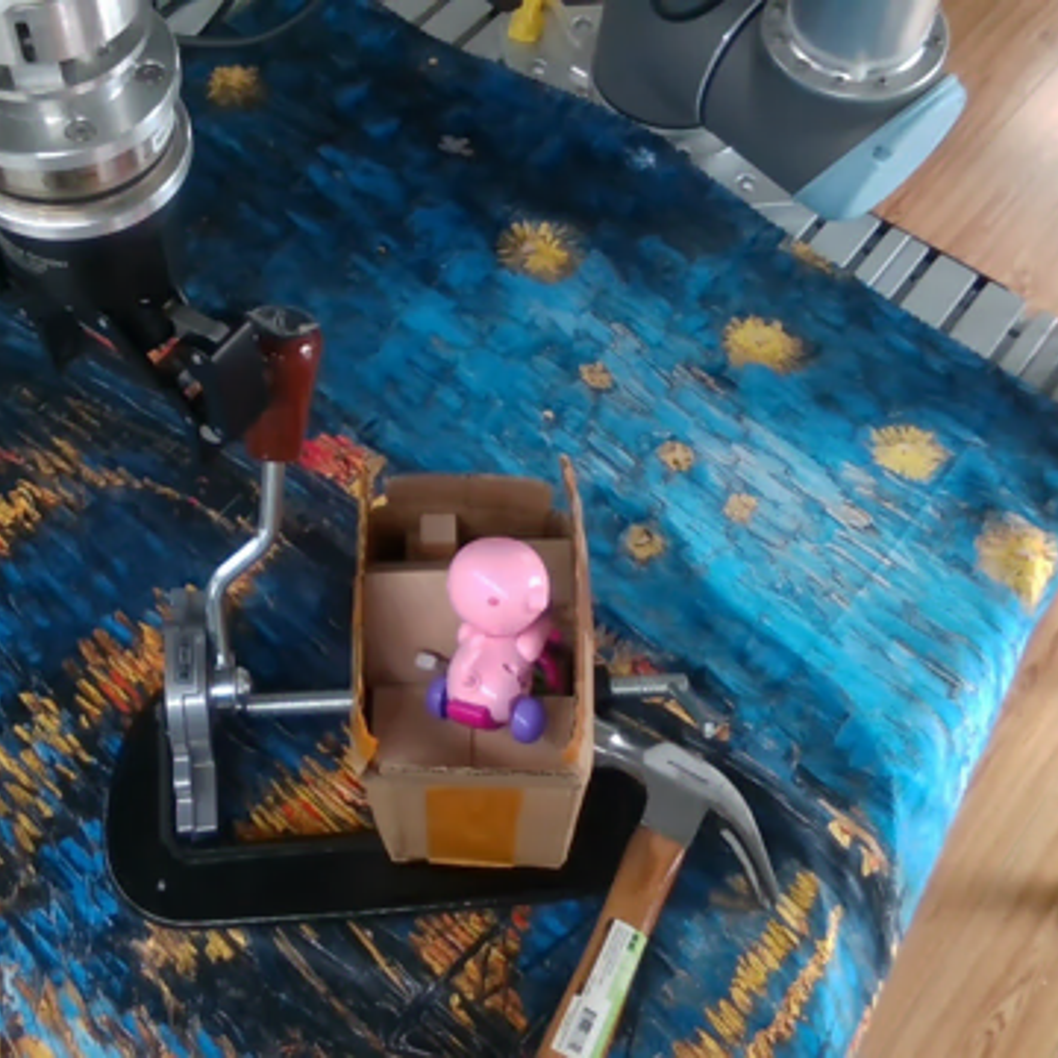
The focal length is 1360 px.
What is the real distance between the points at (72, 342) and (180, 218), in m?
0.138
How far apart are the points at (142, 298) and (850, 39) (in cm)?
49.4
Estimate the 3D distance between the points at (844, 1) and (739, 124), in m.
0.137
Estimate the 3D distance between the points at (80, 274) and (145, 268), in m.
0.026
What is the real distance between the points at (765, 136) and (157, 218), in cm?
52.7
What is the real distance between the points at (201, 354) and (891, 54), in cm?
50.4
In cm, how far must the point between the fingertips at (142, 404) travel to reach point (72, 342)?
4.6
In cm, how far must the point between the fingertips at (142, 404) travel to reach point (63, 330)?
5.0
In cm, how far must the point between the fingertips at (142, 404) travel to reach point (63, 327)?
5.1
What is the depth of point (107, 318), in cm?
56.1
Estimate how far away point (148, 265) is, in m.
0.528
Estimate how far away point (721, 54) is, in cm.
90.1
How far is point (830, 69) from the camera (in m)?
0.826
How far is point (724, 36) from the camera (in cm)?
89.8
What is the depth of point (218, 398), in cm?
55.9
